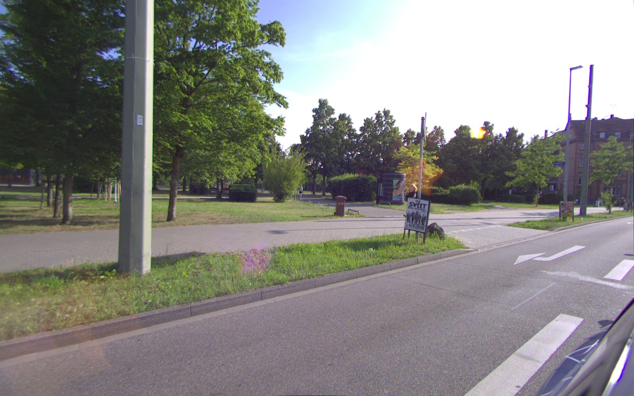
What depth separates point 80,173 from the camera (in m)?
9.13

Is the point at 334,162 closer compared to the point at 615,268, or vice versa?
the point at 615,268

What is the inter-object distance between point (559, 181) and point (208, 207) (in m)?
86.9

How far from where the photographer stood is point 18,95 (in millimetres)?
8019

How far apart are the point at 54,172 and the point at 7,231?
5.91 ft

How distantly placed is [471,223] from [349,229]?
7270mm

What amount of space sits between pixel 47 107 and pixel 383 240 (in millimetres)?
9336

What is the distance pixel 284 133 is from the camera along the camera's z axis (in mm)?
13786

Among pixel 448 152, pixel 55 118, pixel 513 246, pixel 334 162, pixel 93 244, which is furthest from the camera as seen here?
pixel 448 152

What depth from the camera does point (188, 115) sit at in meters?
8.70

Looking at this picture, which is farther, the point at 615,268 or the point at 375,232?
the point at 375,232

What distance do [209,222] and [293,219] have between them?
10.7 ft

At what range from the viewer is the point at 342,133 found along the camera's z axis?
49.7 metres

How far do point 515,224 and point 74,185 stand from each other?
1770 cm

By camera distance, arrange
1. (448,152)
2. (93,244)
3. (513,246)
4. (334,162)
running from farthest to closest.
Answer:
(448,152), (334,162), (513,246), (93,244)

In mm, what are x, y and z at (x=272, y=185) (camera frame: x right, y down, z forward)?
(-3455, -744, 27966)

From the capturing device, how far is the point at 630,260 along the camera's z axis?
777cm

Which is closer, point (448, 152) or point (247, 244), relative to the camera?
point (247, 244)

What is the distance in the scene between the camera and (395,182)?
27297 mm

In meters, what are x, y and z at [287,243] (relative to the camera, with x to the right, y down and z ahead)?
(-0.59, 1.10, 7.61)

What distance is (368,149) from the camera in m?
51.0

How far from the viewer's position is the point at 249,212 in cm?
1545

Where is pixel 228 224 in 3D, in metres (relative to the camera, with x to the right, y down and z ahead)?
(-2.72, 0.92, 10.52)
